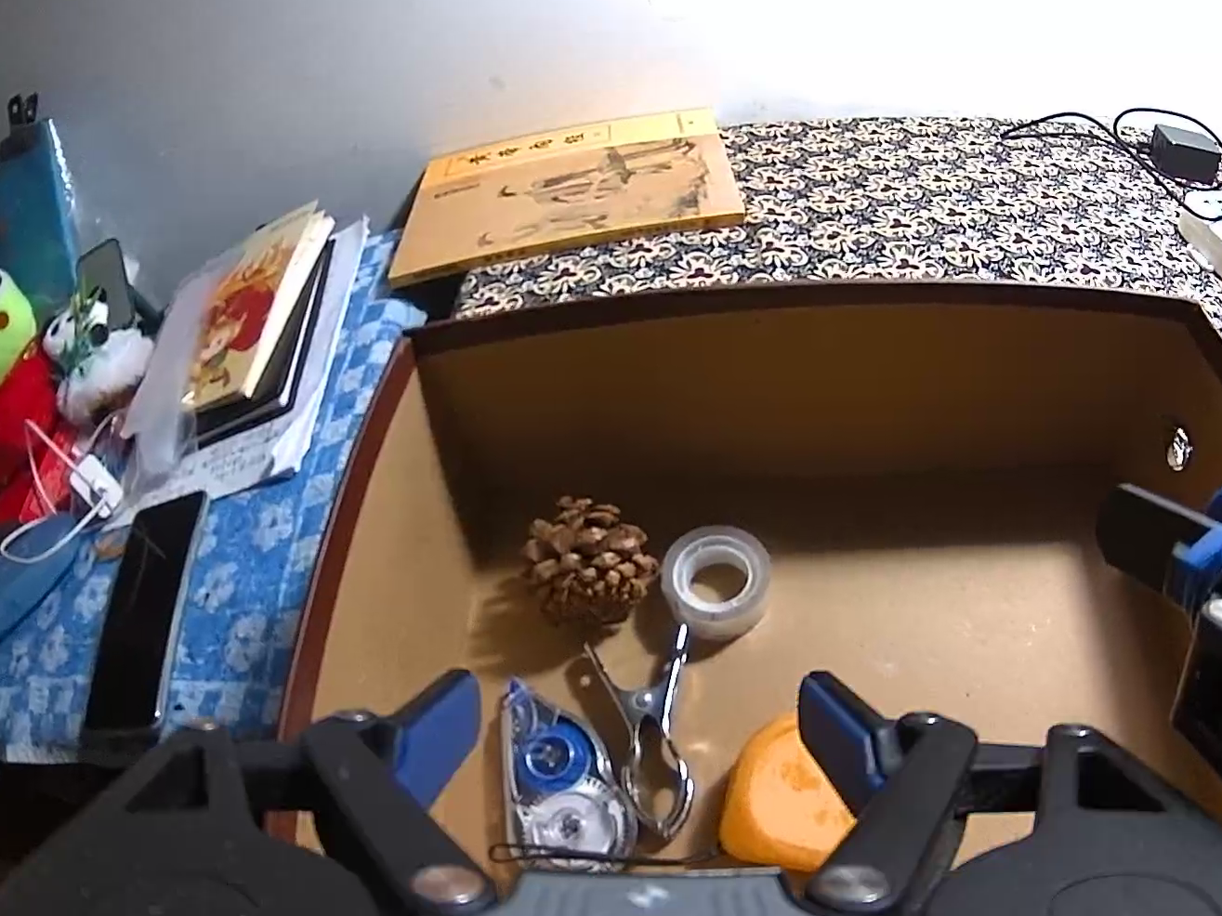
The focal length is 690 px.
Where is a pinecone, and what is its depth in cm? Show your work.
Location: (590, 561)
Edges: (535, 520), (634, 608)
Size in the image = √((634 - 535)² + (608 - 520)²) = 132 px
Physical size ≈ 4.9 cm
Depth = focal length · physical size / size in the image = 690 · 4.9 / 132 = 25.6 cm
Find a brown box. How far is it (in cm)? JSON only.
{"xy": [372, 547], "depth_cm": 20.7}
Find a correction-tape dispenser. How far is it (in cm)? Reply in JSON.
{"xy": [559, 789], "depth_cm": 22.6}
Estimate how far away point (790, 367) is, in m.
0.241
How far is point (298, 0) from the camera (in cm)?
37.3
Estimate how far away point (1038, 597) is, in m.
0.251
